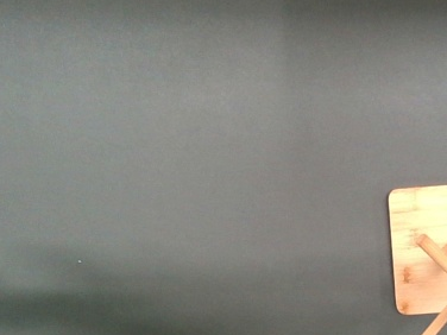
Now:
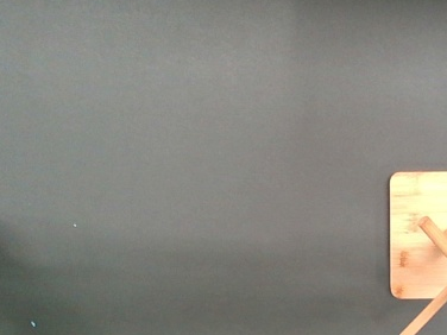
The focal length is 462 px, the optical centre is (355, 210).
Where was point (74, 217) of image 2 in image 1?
[78, 253]
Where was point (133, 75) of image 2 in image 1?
[129, 110]
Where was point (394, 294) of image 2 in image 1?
[399, 310]
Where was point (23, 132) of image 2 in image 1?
[24, 172]
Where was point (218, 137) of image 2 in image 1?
[215, 165]
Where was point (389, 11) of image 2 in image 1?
[376, 31]
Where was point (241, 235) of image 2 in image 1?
[244, 261]
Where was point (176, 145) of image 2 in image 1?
[175, 176]
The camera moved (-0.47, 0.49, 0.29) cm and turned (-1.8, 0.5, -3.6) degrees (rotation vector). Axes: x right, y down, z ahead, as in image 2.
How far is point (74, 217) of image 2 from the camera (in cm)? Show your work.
Match in image 1: (78, 253)
Lens distortion: small
With the camera's turn undone = (78, 253) rotated by (1.8, -0.5, 3.6) degrees = (71, 221)
Shift in y = 221 - 217 = 4 px, too small to triangulate
Depth by eye: about 59.5 cm
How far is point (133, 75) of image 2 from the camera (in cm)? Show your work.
Match in image 1: (129, 110)
Lens distortion: small
With the camera's turn undone = (129, 110) rotated by (1.8, -0.5, 3.6) degrees = (129, 80)
Shift in y = 80 - 75 = 5 px, too small to triangulate
Depth by eye: about 55.9 cm
